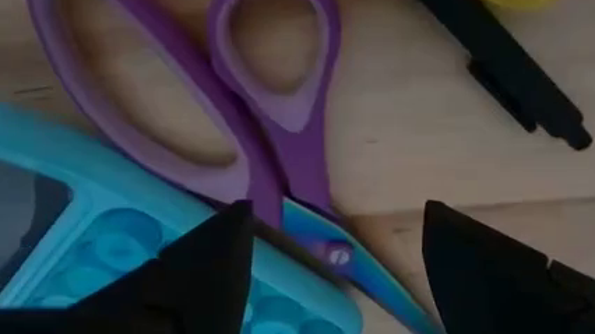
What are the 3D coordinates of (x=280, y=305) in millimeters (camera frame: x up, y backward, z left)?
(-48, -159, 6)

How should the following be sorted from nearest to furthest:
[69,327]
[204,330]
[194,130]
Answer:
[69,327] < [204,330] < [194,130]

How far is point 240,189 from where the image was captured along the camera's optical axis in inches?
5.66

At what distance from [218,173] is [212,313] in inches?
2.86

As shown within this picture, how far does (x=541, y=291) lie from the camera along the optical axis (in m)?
0.064

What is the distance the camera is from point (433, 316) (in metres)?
0.194

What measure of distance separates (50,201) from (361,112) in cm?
9.6

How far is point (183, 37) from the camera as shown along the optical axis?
0.388ft

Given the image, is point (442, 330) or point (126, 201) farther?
point (442, 330)

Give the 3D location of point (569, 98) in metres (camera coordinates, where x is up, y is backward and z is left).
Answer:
(0.019, -0.122, -0.075)

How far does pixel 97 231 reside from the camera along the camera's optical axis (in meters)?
0.140

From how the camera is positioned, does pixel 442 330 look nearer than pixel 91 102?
No

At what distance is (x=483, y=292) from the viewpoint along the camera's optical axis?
0.253ft

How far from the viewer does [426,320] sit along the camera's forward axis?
190mm

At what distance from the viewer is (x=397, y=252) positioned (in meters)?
0.172

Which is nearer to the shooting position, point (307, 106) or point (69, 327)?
point (69, 327)

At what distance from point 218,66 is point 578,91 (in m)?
0.102

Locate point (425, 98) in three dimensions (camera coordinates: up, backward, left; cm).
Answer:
(2.0, -13.1, -3.7)

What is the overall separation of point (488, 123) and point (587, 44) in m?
0.033

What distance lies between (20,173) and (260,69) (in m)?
0.074

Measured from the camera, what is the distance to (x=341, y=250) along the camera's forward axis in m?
0.158

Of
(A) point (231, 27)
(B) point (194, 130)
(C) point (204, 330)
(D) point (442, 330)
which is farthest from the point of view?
(D) point (442, 330)
